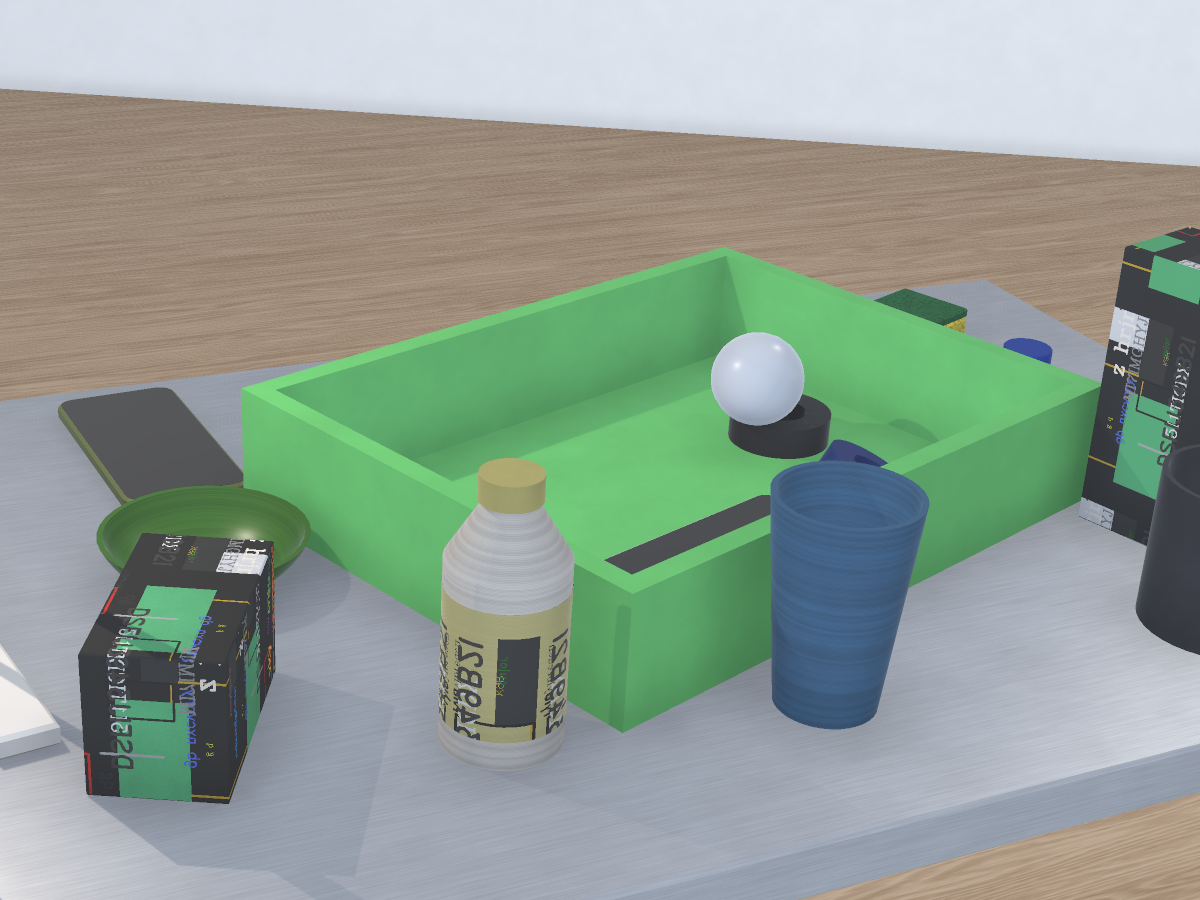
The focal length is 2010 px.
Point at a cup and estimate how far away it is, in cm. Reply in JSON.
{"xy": [838, 585], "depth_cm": 92.2}
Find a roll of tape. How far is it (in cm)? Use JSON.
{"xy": [786, 432], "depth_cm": 122.7}
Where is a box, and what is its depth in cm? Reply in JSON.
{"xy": [178, 669], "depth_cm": 85.2}
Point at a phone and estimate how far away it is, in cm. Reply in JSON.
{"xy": [147, 443], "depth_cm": 119.1}
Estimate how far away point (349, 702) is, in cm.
96.1
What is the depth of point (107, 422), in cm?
121.4
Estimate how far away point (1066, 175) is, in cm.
426.4
